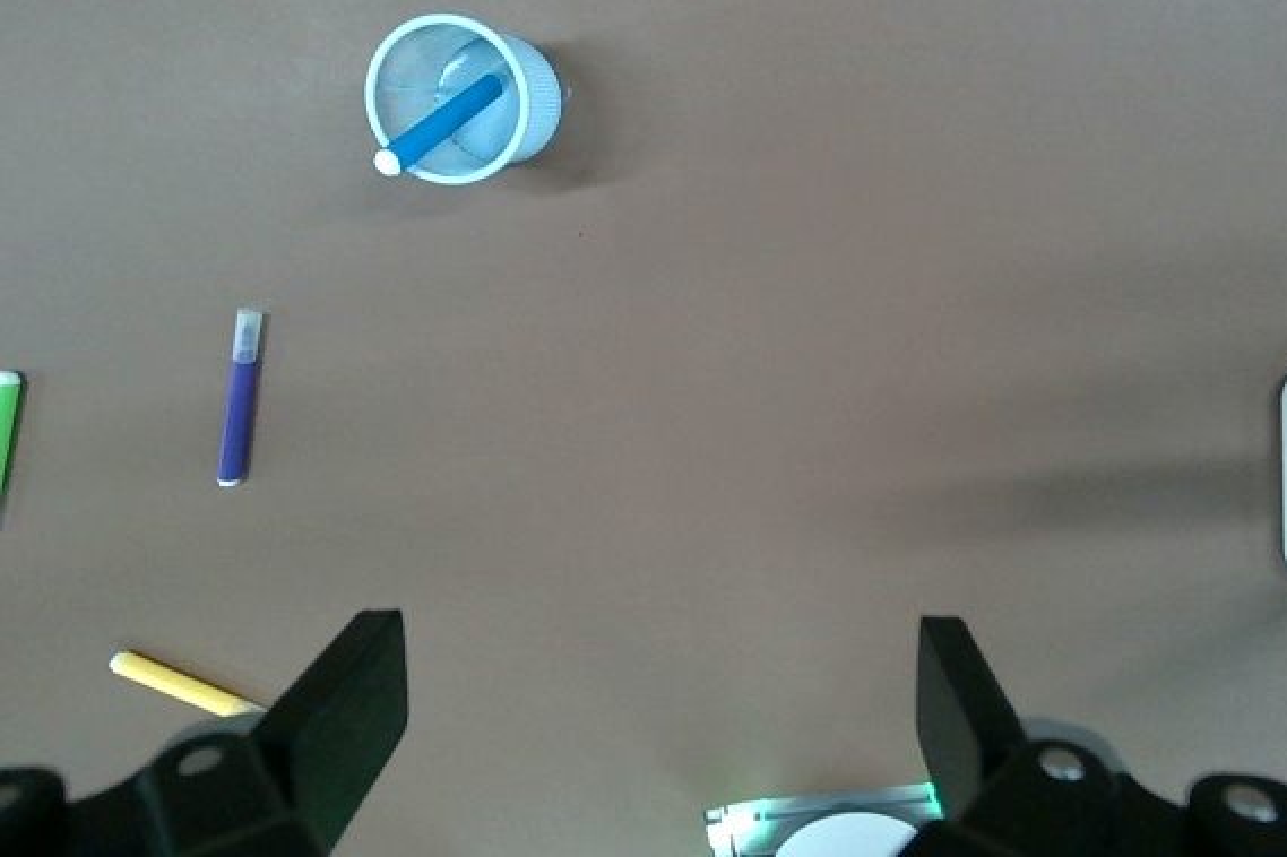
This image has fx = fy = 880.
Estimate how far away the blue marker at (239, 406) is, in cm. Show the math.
Real size: about 12.9 cm
Edge pixels: (230, 484), (252, 311)
Size in pixels = sqrt((252 - 230)^2 + (484 - 311)^2) = 174 px
Distance from the camera = focal length * real size / size in pixels = 880 * 12.9 / 174 = 65.2 cm
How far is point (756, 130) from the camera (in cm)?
56.3
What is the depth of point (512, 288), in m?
0.594
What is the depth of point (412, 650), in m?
0.661
